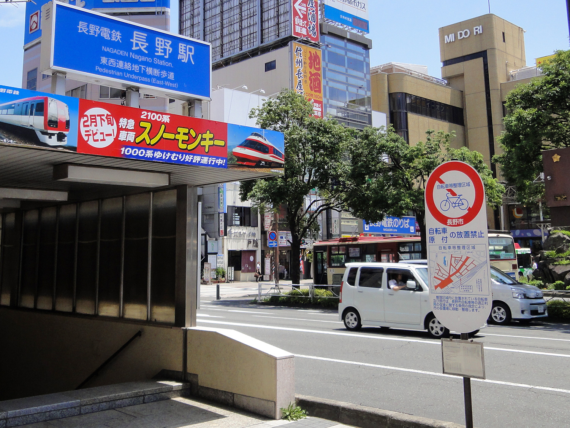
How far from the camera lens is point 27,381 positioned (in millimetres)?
11618

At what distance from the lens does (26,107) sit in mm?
5209

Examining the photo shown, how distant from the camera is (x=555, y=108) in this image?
15866 mm

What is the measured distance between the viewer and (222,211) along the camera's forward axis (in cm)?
4716

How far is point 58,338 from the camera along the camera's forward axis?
10529 millimetres

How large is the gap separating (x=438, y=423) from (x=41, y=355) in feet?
28.1

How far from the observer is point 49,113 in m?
5.38

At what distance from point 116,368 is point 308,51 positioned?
5345 cm

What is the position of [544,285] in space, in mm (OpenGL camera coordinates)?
(10717, -2965, -22103)

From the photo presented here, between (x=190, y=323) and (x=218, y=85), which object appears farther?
(x=218, y=85)

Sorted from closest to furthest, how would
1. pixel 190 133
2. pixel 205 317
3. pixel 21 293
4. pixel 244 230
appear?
pixel 190 133
pixel 21 293
pixel 205 317
pixel 244 230

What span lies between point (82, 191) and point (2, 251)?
14.7 ft

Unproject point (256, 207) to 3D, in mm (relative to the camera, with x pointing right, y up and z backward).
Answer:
(-1489, 314, -27446)

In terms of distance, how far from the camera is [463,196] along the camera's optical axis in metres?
4.87

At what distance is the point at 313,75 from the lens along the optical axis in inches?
2301

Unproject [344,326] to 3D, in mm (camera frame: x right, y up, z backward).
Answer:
(1781, -3341, -15847)

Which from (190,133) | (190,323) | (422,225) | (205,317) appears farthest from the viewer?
(422,225)

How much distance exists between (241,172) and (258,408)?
3055mm

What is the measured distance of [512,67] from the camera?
198 ft

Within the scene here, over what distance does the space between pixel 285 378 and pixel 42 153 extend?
3.90m

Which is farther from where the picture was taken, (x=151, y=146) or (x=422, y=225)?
(x=422, y=225)

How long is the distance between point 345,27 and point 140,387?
64.9 m

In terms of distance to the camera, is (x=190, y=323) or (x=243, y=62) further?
(x=243, y=62)
